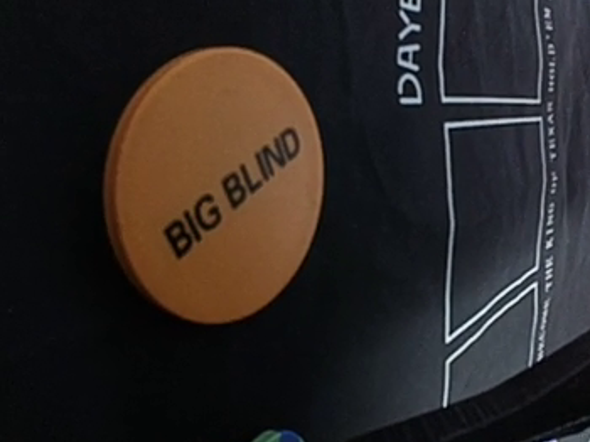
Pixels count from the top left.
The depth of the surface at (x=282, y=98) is 0.104 meters.
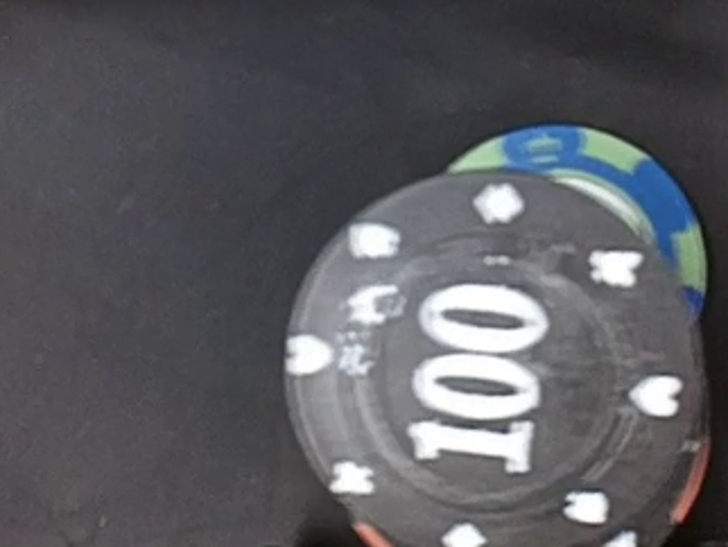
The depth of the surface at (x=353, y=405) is 0.071 meters.
